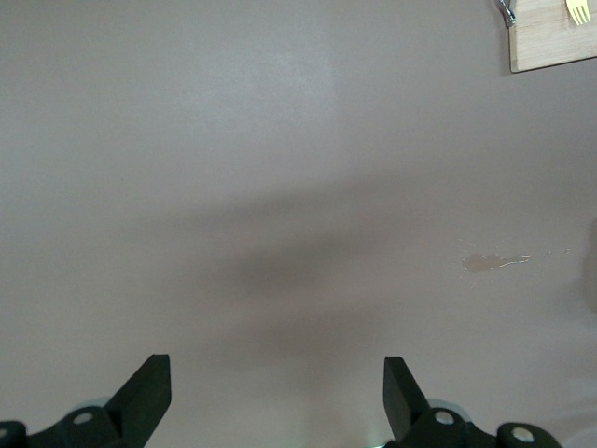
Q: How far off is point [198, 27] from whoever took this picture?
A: 46.5 cm, roughly.
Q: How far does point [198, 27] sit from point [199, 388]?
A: Somewhere around 55.2 cm.
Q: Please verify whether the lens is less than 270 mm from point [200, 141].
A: no
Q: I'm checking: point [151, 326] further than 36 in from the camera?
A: no
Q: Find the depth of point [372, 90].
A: Close to 50.0 cm.
